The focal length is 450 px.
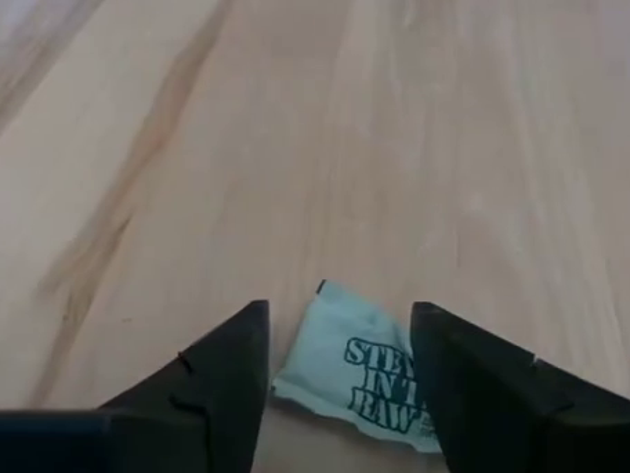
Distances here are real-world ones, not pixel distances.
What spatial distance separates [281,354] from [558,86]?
158mm

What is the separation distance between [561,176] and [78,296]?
15.8cm

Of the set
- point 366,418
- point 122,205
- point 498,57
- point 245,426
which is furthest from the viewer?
point 498,57

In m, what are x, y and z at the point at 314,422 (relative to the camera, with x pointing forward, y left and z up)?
(0.104, 0.000, -0.043)

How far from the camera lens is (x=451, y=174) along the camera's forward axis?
0.150 metres

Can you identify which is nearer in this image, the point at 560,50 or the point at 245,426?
the point at 245,426

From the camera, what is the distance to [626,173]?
0.537ft

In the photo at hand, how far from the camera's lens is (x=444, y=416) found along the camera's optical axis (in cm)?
8.8

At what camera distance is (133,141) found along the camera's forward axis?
13.6 cm

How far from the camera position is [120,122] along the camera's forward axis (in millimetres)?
140

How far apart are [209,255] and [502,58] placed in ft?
0.487

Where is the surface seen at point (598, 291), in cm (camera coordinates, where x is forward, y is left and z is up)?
(13.6, -8.5, -1.6)

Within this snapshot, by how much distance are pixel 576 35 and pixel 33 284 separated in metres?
0.236

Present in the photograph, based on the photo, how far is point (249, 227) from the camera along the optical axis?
0.128 m

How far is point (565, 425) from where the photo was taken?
0.182 ft

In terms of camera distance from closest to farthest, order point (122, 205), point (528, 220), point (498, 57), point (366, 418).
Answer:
1. point (366, 418)
2. point (122, 205)
3. point (528, 220)
4. point (498, 57)

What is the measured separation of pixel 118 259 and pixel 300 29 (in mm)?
117

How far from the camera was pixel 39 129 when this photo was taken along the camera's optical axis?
0.437 feet

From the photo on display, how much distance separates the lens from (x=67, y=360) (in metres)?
0.101

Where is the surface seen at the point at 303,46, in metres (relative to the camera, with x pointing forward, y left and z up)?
(0.172, 0.005, 0.073)

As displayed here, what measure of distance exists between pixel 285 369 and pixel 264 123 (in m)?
0.082

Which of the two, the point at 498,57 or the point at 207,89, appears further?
the point at 498,57

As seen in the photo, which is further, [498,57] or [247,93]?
[498,57]
